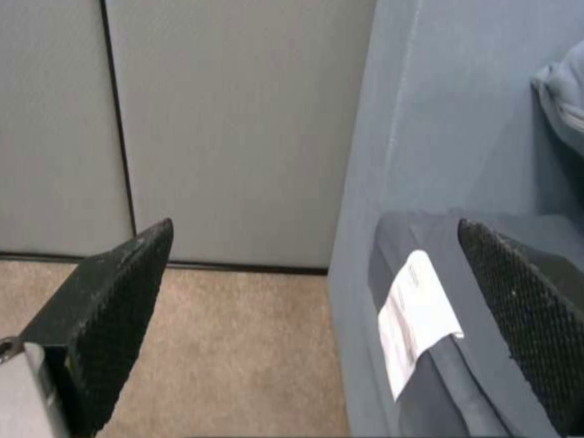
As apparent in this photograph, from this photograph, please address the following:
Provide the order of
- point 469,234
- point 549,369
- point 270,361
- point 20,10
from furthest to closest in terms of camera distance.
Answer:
1. point 270,361
2. point 20,10
3. point 469,234
4. point 549,369

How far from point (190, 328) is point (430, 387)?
0.465m

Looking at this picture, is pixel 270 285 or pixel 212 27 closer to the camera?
pixel 212 27

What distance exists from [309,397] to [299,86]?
39.0 cm

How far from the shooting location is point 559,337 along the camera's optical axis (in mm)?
76

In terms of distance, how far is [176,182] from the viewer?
597 mm

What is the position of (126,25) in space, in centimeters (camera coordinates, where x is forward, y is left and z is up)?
(46.1, 23.8, 20.9)

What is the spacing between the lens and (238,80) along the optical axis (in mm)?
507

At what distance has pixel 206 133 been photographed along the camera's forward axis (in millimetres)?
550

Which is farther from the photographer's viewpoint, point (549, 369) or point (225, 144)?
point (225, 144)

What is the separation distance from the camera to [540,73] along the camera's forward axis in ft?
1.317

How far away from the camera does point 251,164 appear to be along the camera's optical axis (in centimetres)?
58.3

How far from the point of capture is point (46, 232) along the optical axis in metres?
0.635

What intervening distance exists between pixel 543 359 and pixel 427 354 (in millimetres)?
210

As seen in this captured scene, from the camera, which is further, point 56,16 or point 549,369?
point 56,16

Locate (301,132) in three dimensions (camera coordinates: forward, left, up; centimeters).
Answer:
(55.3, -1.6, 11.1)

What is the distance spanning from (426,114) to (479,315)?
0.711ft

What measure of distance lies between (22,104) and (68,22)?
0.470ft

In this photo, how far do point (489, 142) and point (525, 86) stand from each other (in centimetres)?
6.2

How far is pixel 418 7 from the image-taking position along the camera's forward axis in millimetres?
351

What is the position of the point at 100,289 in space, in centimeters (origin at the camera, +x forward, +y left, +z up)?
(8.1, 4.9, -1.4)

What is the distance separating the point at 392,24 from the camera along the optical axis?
0.408m

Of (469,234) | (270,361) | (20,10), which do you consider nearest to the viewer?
(469,234)
